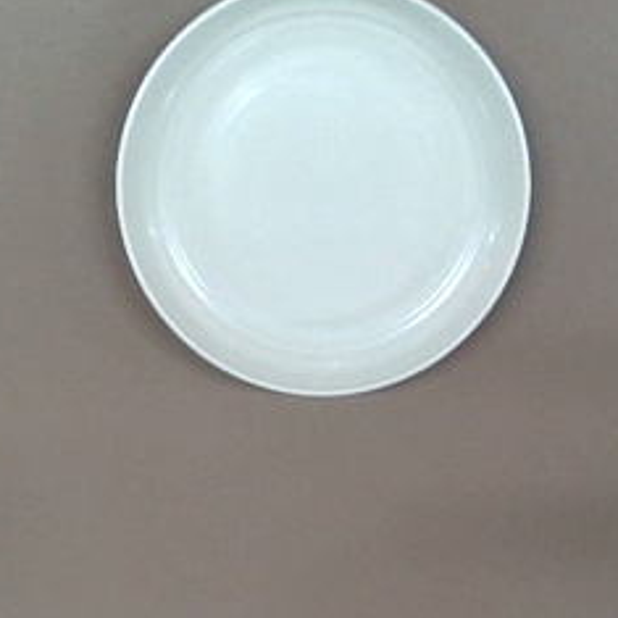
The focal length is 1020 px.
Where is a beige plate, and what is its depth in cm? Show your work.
Position in the image: (324, 185)
Edges: (117, 185), (529, 185)
Apparent size = 529 − 117 = 412 px
Real size ≈ 19.8 cm
Distance from the camera = focal length × real size ÷ apparent size = 1020 × 19.8 ÷ 412 = 49.0 cm
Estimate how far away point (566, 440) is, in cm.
55.3
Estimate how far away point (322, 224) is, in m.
0.51
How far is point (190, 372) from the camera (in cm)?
54.1
